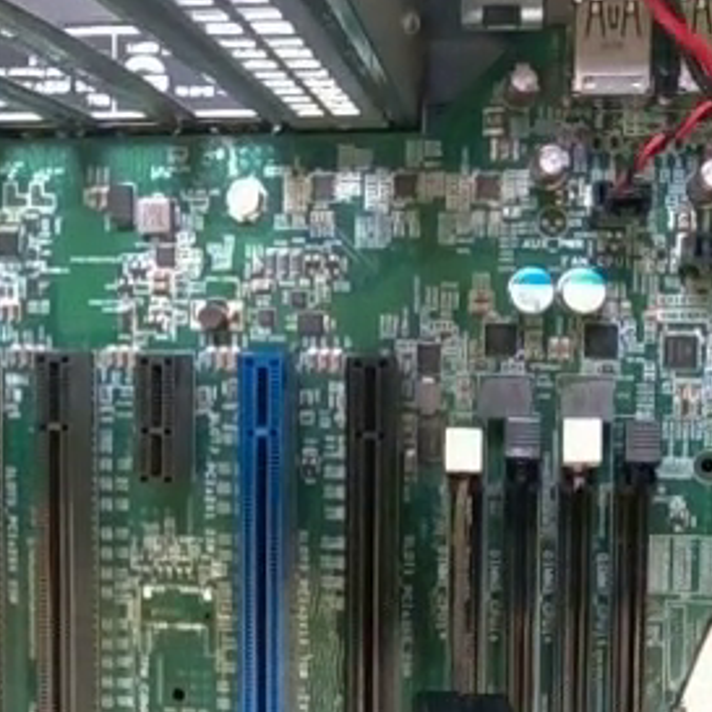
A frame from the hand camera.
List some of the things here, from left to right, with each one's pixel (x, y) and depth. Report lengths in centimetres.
1. black expansion slot: [163, 384], 19.8 cm
2. black memory slot: [468, 614], 19.5 cm

